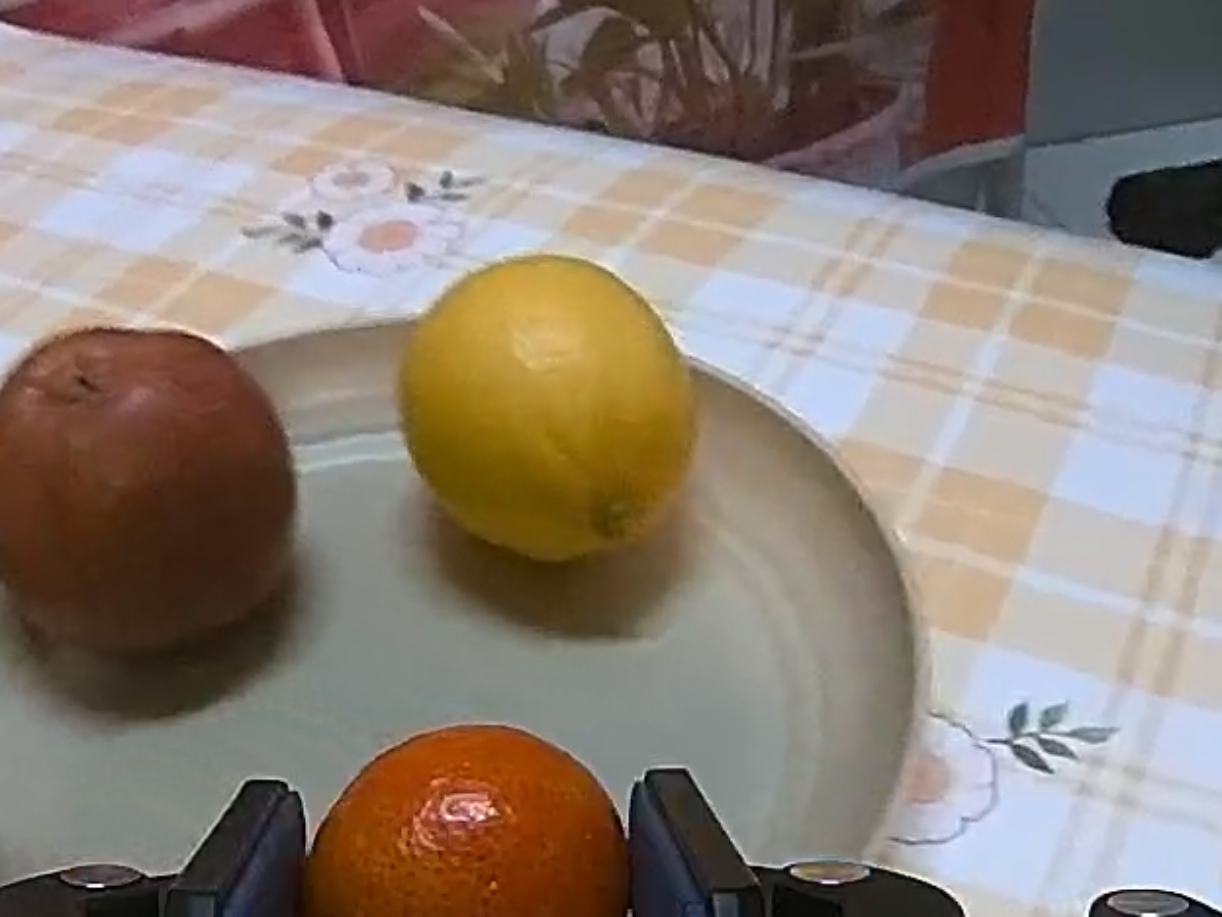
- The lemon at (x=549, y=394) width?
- 0.054 m
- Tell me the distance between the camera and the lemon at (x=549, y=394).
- 0.267 m
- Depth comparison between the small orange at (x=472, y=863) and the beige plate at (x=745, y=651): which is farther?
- The beige plate
